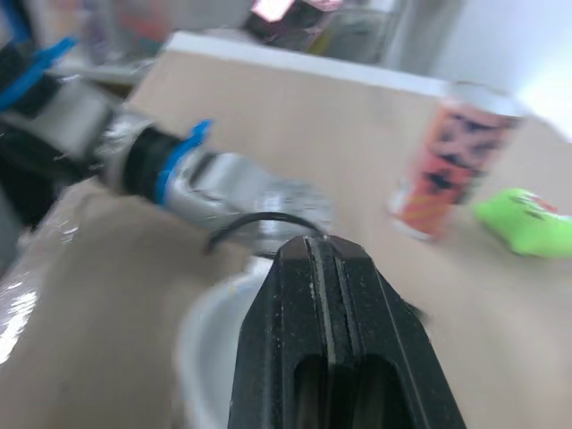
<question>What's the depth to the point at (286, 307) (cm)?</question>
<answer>Approximately 6.3 cm.</answer>
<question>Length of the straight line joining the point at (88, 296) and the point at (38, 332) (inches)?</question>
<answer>~1.4 in</answer>
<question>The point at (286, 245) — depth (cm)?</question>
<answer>It's about 8.3 cm away.</answer>
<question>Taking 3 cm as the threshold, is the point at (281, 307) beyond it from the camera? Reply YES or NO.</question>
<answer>YES</answer>
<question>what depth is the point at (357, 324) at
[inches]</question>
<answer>About 2.4 in.</answer>
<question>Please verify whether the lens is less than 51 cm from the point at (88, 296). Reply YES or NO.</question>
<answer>YES</answer>
